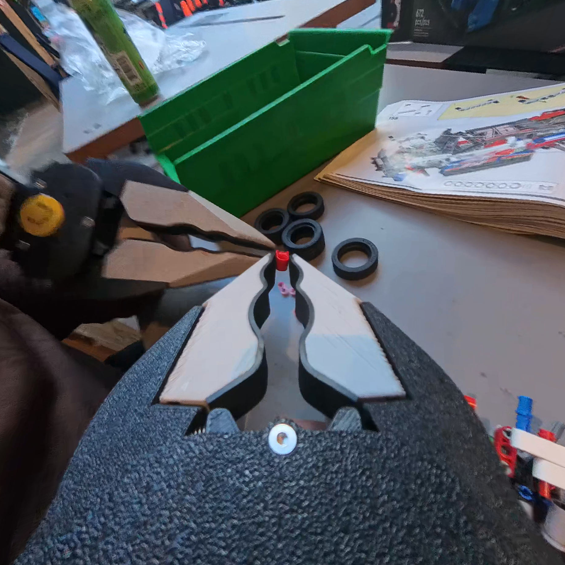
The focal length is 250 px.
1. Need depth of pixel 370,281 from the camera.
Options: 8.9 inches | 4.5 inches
8.9 inches
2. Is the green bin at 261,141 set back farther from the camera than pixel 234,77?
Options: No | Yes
No
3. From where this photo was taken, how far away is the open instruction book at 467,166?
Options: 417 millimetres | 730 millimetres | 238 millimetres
238 millimetres
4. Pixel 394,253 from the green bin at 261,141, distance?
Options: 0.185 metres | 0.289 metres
0.185 metres
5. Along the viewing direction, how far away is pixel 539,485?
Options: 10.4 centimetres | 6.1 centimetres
10.4 centimetres
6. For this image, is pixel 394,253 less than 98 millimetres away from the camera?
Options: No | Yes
No
